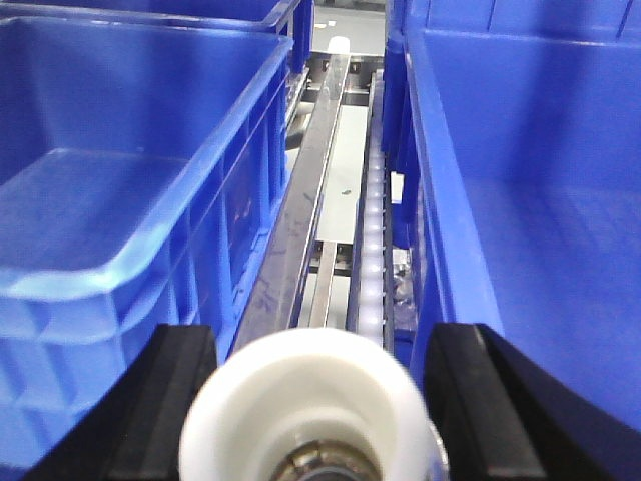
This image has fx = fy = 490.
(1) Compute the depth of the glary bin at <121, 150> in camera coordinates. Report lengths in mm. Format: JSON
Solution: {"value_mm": 607}
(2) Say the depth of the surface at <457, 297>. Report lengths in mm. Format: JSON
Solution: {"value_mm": 183}
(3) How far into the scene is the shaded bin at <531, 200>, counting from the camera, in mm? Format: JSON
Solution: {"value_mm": 547}
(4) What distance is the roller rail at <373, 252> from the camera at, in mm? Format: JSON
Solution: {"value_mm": 506}
